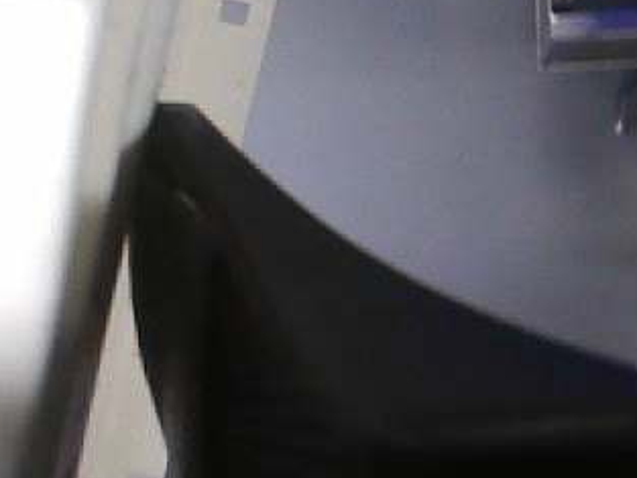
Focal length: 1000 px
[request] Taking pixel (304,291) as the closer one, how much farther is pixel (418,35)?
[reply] 89.3cm
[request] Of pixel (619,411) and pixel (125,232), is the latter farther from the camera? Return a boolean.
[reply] true
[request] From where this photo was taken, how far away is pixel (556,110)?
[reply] 97.9cm
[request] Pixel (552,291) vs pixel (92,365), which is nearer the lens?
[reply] pixel (92,365)
